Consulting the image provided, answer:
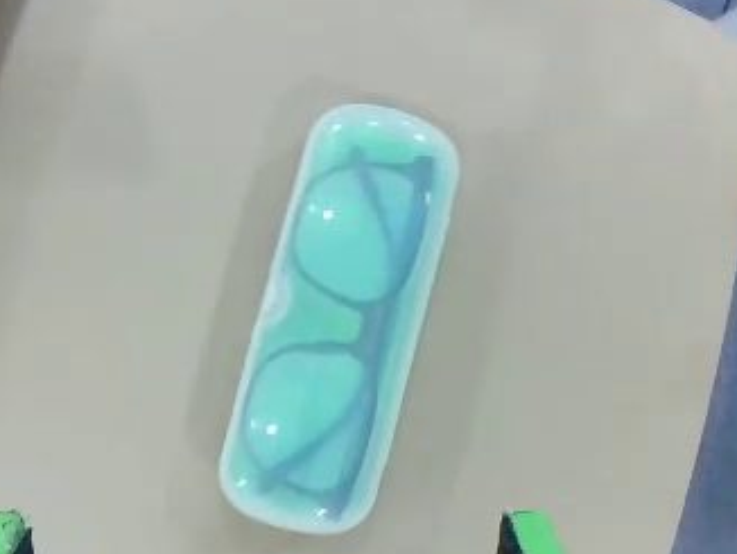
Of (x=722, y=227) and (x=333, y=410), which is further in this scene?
(x=722, y=227)

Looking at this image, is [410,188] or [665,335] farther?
[665,335]

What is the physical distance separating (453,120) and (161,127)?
0.401 ft

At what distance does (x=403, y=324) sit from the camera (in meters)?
0.30

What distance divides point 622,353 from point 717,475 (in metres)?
1.14

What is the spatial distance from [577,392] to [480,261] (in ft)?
0.24

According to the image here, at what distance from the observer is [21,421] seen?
0.978 ft

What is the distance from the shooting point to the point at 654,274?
1.178 ft

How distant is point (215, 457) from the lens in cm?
31.3

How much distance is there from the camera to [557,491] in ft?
1.12

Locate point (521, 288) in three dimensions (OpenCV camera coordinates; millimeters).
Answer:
(65, 4, 345)

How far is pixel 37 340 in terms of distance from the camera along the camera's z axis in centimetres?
30.2

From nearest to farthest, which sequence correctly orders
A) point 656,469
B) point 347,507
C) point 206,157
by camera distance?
point 347,507 → point 206,157 → point 656,469

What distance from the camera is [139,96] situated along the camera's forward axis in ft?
1.04

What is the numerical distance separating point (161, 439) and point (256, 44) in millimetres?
166

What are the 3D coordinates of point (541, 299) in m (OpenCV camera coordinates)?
(0.074, 0.009, 0.346)

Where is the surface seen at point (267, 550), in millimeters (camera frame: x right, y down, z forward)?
(-40, 110, 314)

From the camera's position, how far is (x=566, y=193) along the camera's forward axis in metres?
0.35

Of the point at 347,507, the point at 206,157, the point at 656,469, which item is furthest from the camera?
the point at 656,469

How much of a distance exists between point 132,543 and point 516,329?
7.17 inches

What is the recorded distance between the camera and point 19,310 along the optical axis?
30.1 centimetres

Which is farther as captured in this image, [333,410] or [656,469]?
[656,469]

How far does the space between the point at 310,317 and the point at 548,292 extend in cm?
10.9
